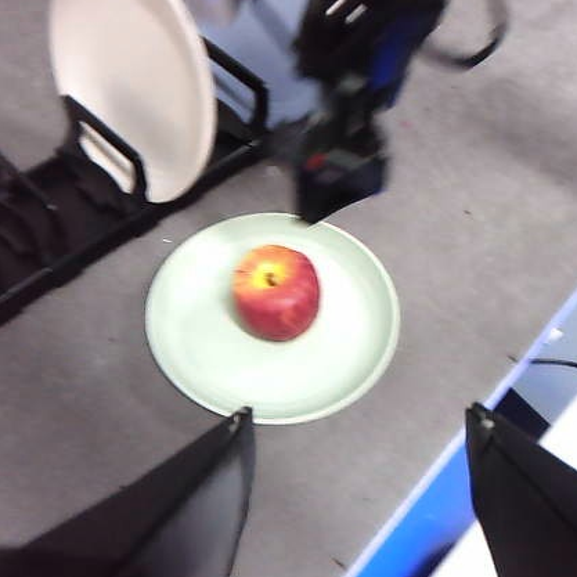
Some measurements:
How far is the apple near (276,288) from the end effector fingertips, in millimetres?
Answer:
355 millimetres.
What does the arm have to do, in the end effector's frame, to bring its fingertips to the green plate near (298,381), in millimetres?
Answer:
50 millimetres to the left, then 163 millimetres down, then 328 millimetres forward.
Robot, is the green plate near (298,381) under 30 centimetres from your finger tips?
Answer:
Nope.
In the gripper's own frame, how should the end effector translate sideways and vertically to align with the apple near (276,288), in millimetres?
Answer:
66 millimetres to the left, then 88 millimetres down.
